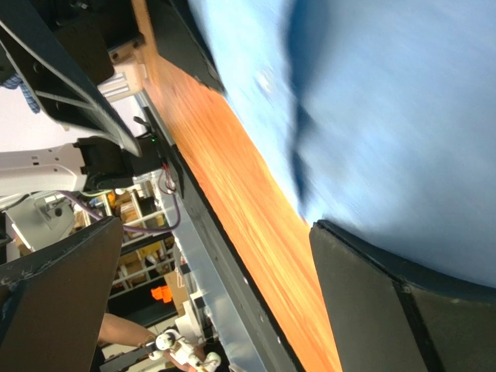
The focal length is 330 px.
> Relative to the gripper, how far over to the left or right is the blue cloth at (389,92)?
right: 5.2 cm
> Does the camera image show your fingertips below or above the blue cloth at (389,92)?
below
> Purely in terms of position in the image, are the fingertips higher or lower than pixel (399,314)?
higher
